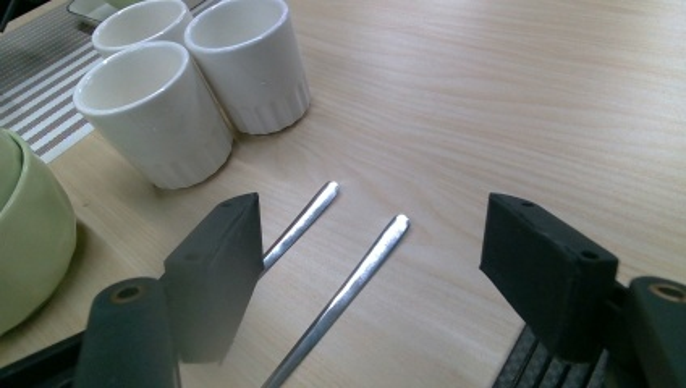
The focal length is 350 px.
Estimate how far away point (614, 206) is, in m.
0.172
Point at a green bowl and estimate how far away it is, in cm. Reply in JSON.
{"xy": [36, 214], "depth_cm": 16.2}
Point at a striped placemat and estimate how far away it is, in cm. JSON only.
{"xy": [49, 54], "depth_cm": 37.6}
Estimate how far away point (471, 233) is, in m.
0.175
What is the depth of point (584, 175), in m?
0.184
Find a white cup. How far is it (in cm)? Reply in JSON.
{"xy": [144, 101], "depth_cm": 17.0}
